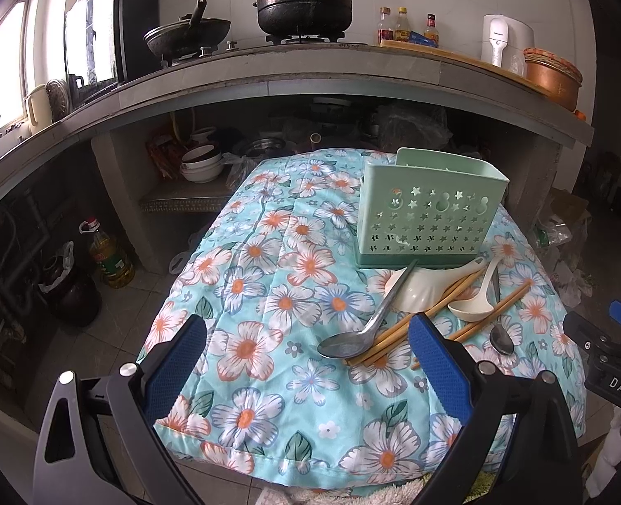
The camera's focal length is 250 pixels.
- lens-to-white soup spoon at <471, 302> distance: 27.5 centimetres
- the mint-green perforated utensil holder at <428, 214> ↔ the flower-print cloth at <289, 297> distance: 19.0 centimetres
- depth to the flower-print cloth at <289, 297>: 28.7 centimetres
